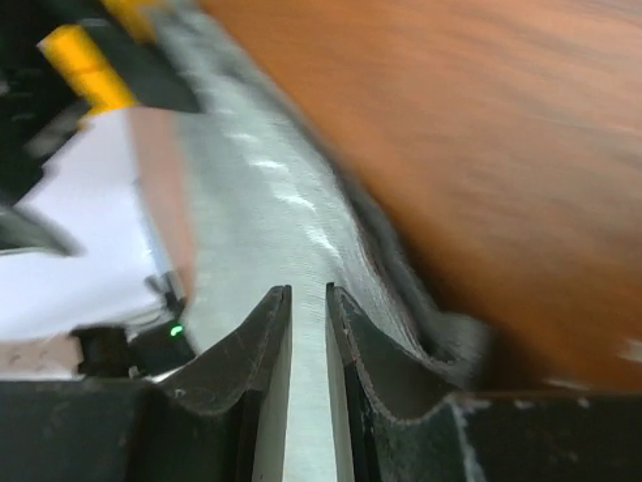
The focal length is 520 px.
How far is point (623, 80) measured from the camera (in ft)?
0.204

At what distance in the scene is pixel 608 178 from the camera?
68 mm

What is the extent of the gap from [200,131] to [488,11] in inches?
8.40

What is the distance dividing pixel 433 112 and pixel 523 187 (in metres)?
0.024

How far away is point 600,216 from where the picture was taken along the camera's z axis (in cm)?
7.1

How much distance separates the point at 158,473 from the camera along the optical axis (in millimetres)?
37

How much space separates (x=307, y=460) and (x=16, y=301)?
2.609 feet

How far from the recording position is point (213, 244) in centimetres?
33.3

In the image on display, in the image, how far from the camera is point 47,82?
10.85 inches

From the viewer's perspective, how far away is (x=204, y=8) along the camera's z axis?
0.685 ft

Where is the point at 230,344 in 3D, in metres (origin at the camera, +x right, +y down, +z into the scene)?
(-0.017, 0.020, 0.098)

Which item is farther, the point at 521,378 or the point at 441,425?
the point at 521,378

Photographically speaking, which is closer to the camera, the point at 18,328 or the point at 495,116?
the point at 495,116

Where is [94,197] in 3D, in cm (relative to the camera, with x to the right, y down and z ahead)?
(-36.2, -6.9, 81.0)

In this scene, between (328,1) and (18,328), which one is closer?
(328,1)

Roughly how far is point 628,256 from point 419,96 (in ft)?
0.157

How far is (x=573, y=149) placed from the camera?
0.072 m

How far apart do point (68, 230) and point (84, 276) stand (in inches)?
4.39

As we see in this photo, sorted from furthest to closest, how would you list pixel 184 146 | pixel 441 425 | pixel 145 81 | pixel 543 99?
1. pixel 184 146
2. pixel 145 81
3. pixel 543 99
4. pixel 441 425

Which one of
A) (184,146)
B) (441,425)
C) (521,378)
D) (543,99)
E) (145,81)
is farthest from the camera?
(184,146)

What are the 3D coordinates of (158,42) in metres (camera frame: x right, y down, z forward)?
(-0.085, -0.103, 0.263)

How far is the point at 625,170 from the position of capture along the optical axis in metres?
0.066
